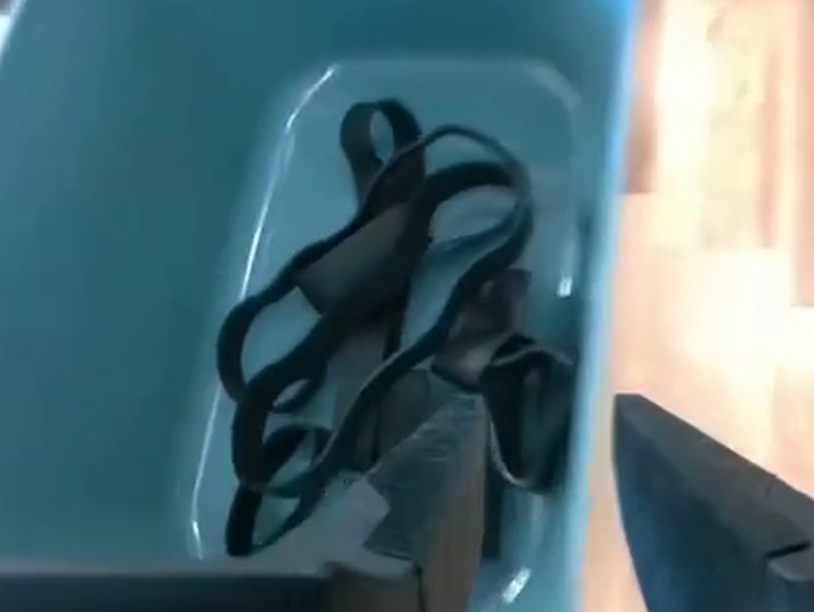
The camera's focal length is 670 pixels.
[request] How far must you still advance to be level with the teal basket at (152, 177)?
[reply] 16 cm
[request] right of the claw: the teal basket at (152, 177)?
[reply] no
